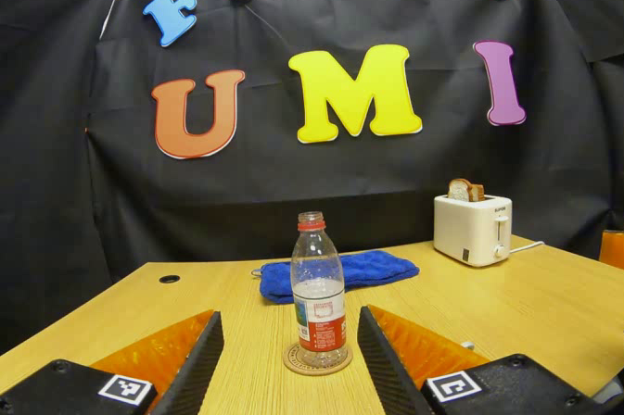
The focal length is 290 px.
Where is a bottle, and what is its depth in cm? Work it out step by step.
Location: (315, 268)
Edges: (293, 292), (343, 287)
Apparent span = √((343 - 293)² + (292 - 287)²) = 50 px
Real span ≈ 5.3 cm
Distance = focal length × real span / apparent span = 290 × 5.3 / 50 = 30.7 cm
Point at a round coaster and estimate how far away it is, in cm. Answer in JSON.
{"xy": [294, 363], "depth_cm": 30.8}
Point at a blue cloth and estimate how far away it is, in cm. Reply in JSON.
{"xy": [373, 268], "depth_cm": 56.1}
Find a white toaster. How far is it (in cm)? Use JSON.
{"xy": [471, 224], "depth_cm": 52.3}
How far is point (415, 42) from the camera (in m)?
0.680
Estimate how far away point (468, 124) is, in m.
0.670
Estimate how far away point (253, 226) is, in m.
0.763
